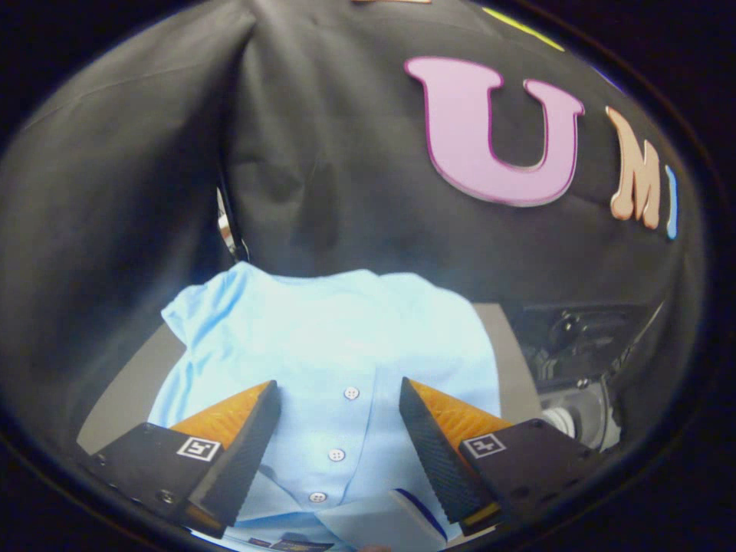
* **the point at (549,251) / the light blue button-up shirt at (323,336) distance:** 46.3 centimetres
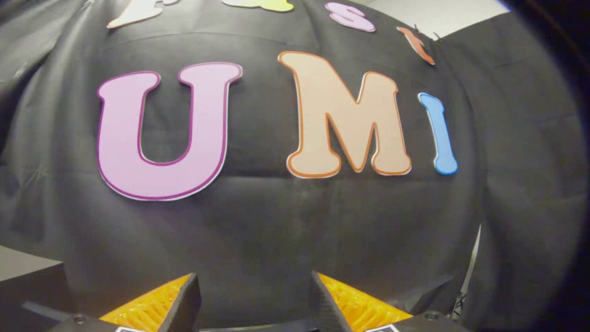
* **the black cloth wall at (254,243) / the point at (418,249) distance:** 41.3 centimetres
